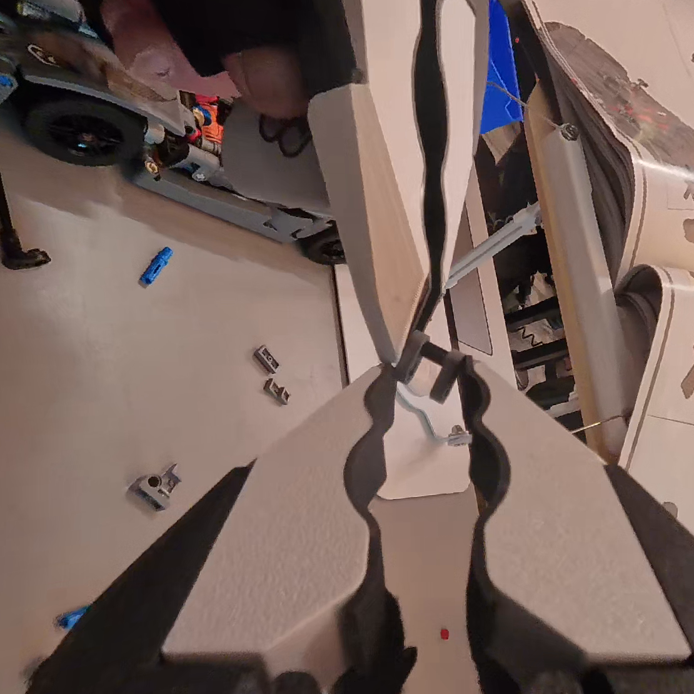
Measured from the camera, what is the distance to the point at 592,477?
0.083m

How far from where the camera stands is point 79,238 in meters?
0.252

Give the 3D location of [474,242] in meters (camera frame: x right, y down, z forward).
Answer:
(0.174, -0.129, 0.658)

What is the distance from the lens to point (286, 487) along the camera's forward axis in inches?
3.49

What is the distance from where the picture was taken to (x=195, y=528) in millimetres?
82

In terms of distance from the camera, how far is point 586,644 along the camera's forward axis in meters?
0.055

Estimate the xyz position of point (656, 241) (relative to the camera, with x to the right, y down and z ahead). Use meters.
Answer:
(0.183, -0.061, 0.278)

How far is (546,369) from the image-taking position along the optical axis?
270.0 centimetres

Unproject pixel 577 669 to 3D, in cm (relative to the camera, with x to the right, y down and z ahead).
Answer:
(2.9, 4.0, 5.4)

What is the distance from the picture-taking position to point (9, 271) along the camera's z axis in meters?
0.226

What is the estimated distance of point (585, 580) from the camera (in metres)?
0.064

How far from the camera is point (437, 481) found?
1.340 ft
